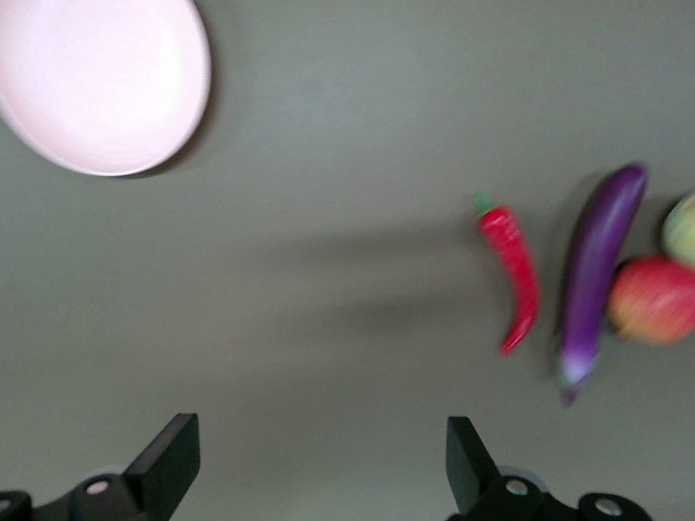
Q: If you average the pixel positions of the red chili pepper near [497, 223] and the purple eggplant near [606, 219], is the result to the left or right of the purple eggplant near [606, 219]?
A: Left.
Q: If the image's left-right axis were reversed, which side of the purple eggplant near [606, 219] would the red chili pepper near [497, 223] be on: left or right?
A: Right.
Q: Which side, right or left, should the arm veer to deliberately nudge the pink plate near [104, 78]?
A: Left.
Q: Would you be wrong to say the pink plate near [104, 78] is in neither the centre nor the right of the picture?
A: No.
